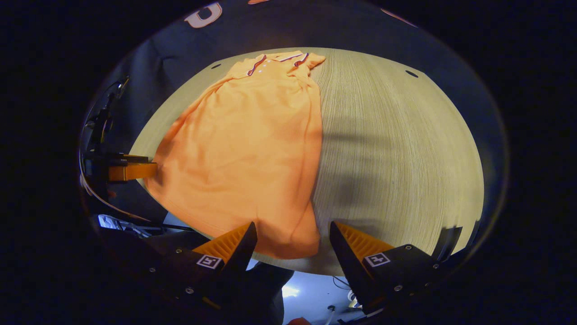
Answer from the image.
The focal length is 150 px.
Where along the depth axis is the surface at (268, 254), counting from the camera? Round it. ~13 cm
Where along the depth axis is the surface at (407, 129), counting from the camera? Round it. ~17 cm
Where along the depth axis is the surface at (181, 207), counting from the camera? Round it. ~16 cm
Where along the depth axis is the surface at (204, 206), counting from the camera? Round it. ~16 cm
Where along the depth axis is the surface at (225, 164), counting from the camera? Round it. ~18 cm
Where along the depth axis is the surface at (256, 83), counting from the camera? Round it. ~27 cm
